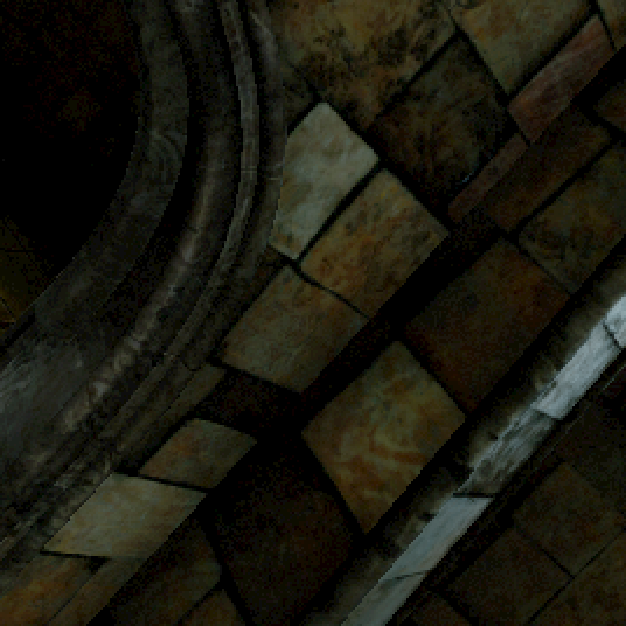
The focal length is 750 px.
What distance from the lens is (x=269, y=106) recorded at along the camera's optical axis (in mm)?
1901

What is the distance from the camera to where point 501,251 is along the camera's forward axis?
2.73 meters

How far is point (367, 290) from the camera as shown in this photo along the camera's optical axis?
2.79 m

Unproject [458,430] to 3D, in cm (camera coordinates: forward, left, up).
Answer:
(260, -46, -35)

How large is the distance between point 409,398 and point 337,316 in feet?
1.23

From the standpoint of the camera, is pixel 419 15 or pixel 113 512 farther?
pixel 113 512

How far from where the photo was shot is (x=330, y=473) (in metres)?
2.84

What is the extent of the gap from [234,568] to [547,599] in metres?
2.68

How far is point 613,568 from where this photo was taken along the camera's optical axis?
4.94 m

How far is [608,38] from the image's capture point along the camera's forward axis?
2.62m

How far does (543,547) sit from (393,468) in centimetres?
248

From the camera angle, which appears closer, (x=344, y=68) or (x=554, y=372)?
(x=344, y=68)

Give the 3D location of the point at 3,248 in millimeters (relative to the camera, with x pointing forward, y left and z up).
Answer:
(8589, 3720, 789)

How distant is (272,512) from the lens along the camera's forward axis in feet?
9.57

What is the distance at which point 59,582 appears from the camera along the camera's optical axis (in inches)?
114

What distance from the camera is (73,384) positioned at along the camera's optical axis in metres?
2.38

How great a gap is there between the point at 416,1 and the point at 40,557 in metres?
2.24

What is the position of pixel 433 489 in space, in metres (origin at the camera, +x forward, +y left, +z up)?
(2.58, -0.36, -0.53)

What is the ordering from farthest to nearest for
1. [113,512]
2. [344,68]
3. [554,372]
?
[113,512] > [554,372] > [344,68]

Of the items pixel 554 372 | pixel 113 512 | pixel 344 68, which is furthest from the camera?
pixel 113 512

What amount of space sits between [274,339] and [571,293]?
39.2 inches

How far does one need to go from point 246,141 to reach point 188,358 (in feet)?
2.37
